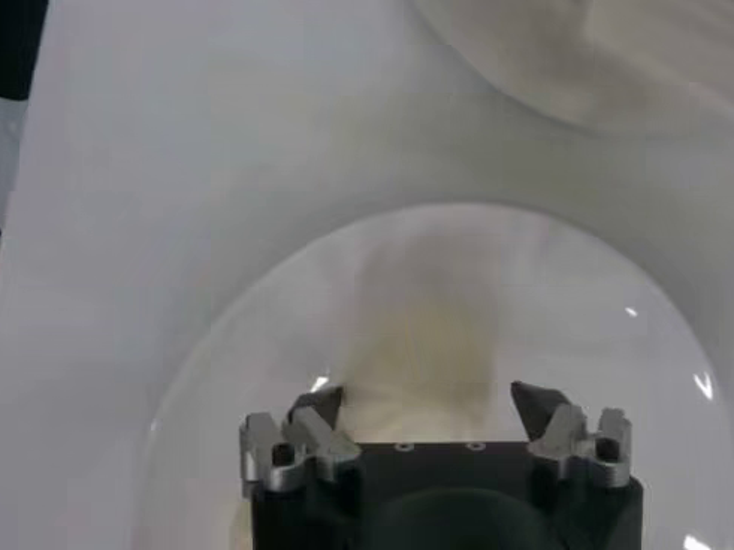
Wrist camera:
Tell me the distance from the viewpoint to the cream baozi near 425,337. In centimeters, please. Just the number.
25.1

Tell me the distance from the viewpoint to the surface at 84,217. In centimeters, please. Just the number.
23.8

Tell me the distance from the viewpoint to the plate near 657,359. In centimeters, please. Just the number.
25.5

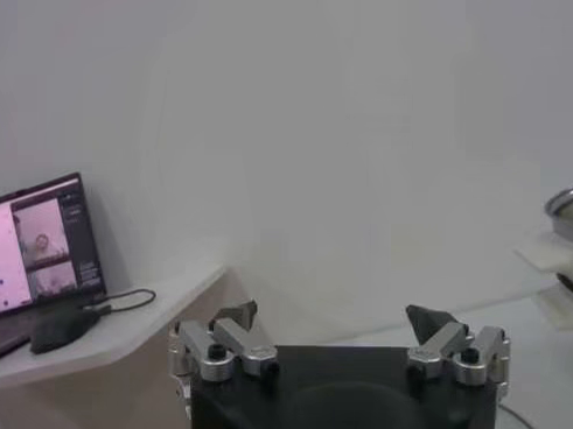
Tell me the distance from the viewpoint to the surface at 363,185. In centimeters, please. Just the number.
69.3

Tell me the distance from the viewpoint to the laptop near 20,252. In centimeters, please. Just the number.
82.3

Tell me the distance from the viewpoint to the surface at 323,155. In centimeters, please. Just the number.
70.0

